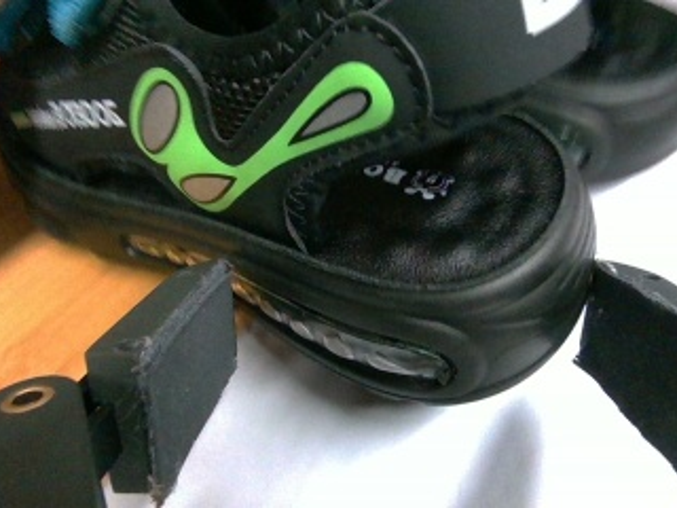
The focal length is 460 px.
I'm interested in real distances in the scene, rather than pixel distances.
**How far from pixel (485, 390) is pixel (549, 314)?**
0.018 m.

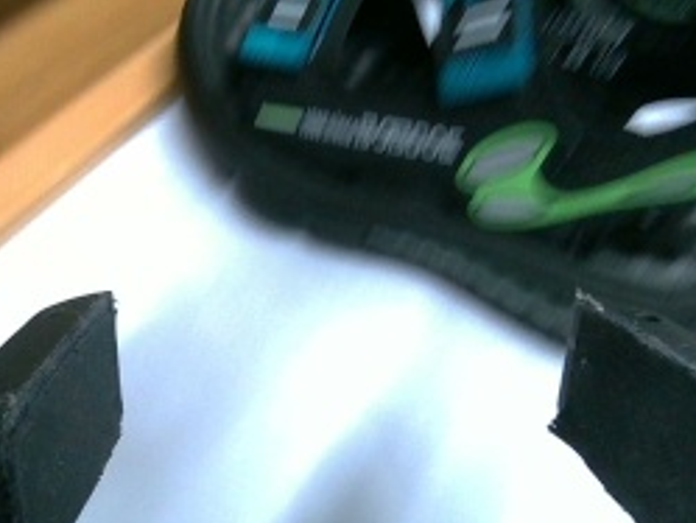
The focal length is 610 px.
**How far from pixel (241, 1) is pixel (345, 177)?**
0.071 m.

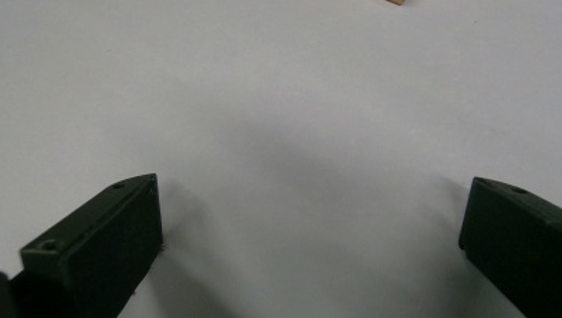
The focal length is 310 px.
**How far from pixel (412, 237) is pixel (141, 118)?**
0.108 m.

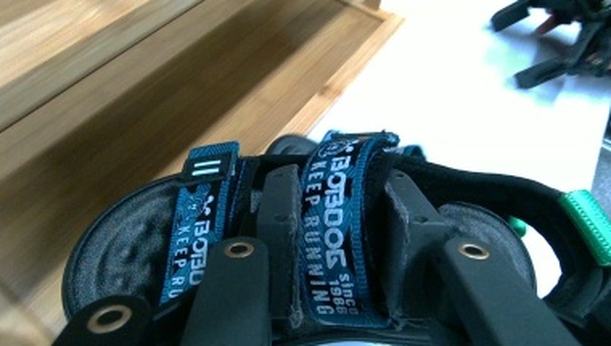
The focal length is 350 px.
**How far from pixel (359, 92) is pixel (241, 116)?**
0.122 m.

